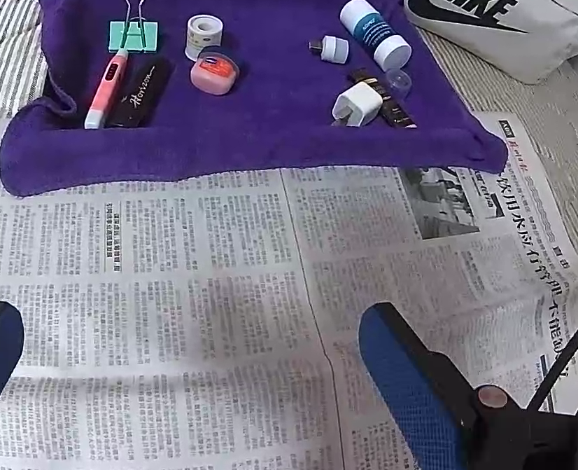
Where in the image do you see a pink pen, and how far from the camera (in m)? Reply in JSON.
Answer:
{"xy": [106, 90], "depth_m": 0.278}

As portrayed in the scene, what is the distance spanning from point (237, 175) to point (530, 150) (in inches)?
11.86

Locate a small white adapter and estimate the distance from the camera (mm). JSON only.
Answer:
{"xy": [333, 47], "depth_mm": 352}

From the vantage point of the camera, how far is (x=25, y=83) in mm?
288

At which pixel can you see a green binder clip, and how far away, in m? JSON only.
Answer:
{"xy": [136, 34], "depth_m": 0.313}

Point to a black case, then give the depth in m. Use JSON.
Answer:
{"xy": [141, 94], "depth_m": 0.289}

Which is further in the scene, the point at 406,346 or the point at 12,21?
the point at 12,21

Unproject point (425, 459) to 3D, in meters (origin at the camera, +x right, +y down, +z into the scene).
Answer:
(0.032, 0.048, 0.081)

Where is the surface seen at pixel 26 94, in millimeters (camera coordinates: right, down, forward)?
(-207, -111, 284)

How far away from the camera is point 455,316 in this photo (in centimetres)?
28.1

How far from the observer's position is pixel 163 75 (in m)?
0.31

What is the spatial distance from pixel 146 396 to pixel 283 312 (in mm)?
94

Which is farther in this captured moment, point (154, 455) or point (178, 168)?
point (178, 168)

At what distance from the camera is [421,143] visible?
31.7cm

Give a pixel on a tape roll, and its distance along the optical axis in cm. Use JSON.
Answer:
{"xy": [206, 38], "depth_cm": 31.0}

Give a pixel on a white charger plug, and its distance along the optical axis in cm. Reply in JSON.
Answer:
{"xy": [354, 106], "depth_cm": 31.5}

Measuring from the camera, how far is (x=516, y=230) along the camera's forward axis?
33.9 cm

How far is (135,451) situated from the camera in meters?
0.19

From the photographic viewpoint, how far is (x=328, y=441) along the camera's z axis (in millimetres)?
224

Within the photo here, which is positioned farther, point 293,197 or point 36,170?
point 293,197

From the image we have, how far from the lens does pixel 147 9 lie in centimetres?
34.5

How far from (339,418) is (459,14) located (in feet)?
1.36

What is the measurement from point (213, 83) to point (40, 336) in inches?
8.55
